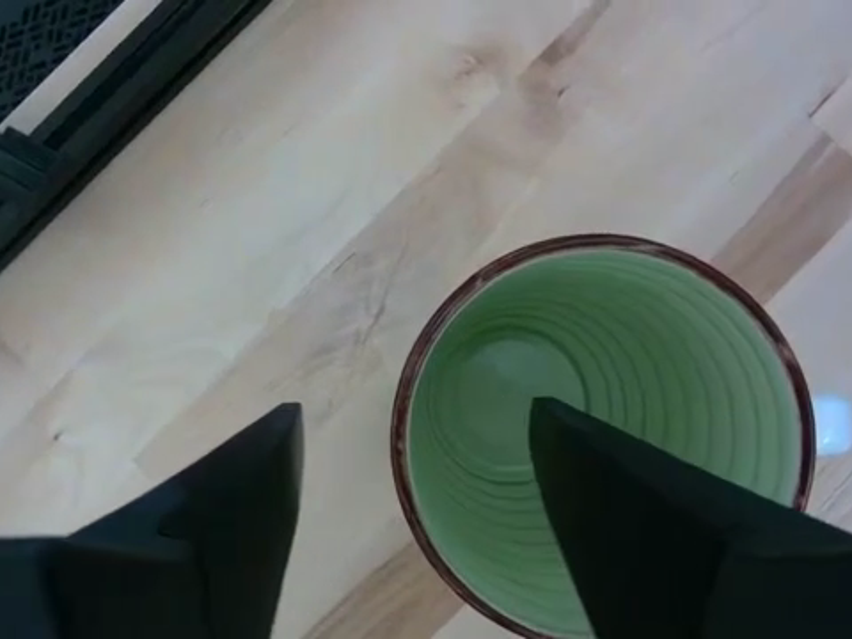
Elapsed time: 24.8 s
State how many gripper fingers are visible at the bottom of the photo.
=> Two gripper fingers
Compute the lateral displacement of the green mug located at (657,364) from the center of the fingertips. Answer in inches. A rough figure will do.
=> Right 3 inches
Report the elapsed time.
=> The elapsed time is 24.8 s.
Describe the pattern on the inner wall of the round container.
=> The inner wall has a series of raised or grooved rings running around it.
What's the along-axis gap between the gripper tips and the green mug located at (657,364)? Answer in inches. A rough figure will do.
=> About 2 inches
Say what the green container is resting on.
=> The green container is on a light wooden surface.
